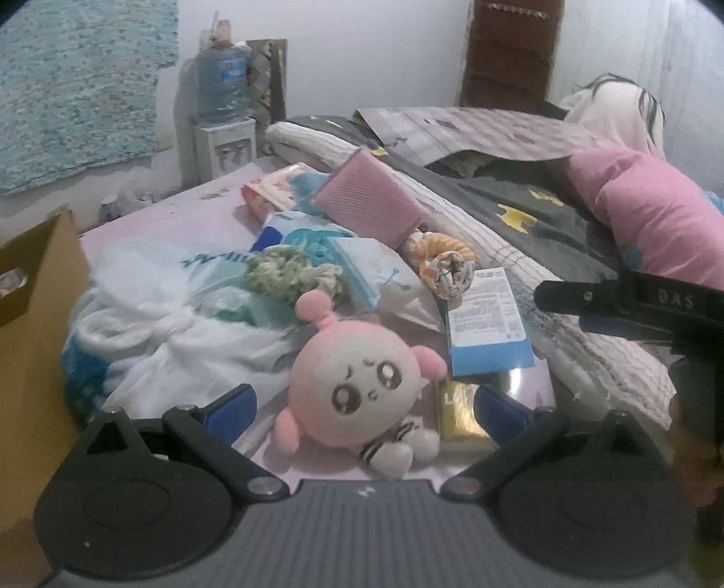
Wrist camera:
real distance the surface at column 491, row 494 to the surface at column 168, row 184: 195.9 centimetres
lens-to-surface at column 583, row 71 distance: 157.7 centimetres
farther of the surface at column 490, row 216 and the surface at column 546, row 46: the surface at column 546, row 46
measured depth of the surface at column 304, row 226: 36.5 centimetres
